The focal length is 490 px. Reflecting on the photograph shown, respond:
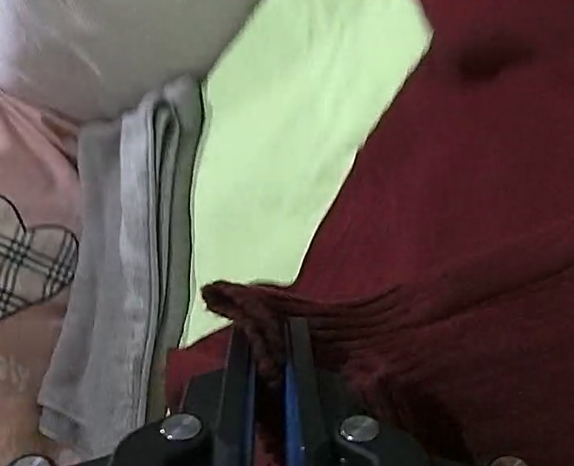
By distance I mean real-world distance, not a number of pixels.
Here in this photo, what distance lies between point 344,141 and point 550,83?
5.10 inches

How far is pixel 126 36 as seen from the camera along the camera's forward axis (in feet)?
1.56

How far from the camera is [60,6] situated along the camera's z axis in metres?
0.44

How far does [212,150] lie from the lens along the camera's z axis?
446 millimetres

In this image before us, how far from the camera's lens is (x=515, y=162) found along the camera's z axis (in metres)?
0.18

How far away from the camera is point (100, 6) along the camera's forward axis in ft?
1.43

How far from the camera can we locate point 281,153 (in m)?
0.34

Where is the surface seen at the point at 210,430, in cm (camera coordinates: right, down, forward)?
(-1.4, 3.7, 8.4)

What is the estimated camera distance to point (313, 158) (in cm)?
30.2

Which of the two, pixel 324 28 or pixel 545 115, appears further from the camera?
pixel 324 28

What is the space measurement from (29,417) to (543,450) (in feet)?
2.07

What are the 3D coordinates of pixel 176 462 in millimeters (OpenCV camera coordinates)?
(-19, 40, 76)

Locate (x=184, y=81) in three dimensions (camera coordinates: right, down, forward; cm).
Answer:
(-11.4, -17.0, 52.0)

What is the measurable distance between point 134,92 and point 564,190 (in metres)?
0.53

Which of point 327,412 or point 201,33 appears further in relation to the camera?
point 201,33

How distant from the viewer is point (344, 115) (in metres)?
0.28

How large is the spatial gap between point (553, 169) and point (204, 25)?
0.39 m

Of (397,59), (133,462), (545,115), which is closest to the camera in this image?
(133,462)

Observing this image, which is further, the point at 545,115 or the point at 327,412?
the point at 545,115

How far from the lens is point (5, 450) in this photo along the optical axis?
51.3 centimetres

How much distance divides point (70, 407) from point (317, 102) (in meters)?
0.46

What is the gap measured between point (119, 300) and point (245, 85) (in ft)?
0.84

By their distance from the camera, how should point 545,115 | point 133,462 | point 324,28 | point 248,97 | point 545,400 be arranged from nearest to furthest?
point 133,462
point 545,400
point 545,115
point 324,28
point 248,97
